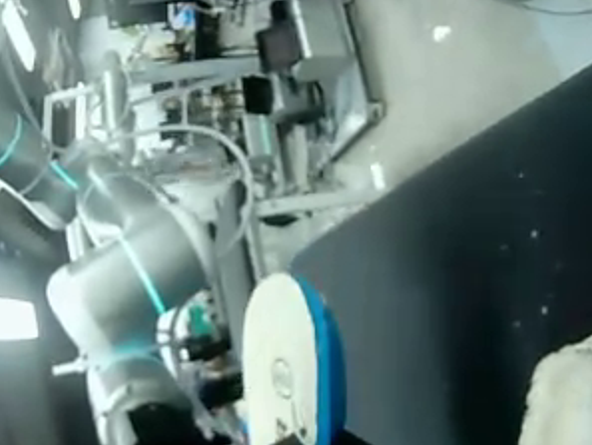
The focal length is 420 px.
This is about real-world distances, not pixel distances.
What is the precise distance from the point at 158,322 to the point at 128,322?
0.038m

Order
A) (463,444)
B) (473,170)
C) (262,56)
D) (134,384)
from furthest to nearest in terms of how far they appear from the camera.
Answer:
1. (262,56)
2. (134,384)
3. (463,444)
4. (473,170)

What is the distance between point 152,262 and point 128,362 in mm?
104

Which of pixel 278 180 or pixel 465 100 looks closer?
pixel 465 100

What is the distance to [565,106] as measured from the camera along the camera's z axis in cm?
17.4

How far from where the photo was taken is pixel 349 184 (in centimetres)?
220.4

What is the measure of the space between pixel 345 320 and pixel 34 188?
1.665ft

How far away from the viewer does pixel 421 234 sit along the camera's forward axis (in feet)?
1.053

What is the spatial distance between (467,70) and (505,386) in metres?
1.206

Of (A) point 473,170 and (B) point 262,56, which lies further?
(B) point 262,56

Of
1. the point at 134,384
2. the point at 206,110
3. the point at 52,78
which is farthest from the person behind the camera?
the point at 52,78

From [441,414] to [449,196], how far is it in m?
0.180

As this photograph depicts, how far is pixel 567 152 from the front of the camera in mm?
177

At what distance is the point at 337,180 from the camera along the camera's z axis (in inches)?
92.66

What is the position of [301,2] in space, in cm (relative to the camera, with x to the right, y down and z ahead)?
(1.6, -104.6, 180.8)

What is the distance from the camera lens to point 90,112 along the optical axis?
79.28 inches

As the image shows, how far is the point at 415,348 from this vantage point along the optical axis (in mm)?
347

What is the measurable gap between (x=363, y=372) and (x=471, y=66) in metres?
1.084

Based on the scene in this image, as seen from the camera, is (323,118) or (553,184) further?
(323,118)

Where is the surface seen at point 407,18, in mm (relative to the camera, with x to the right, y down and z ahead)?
(414, -802, 1462)

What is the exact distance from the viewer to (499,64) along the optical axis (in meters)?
1.063

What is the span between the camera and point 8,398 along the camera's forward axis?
2853mm

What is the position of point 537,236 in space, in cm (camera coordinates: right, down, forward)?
(13.1, 0.4, 20.3)
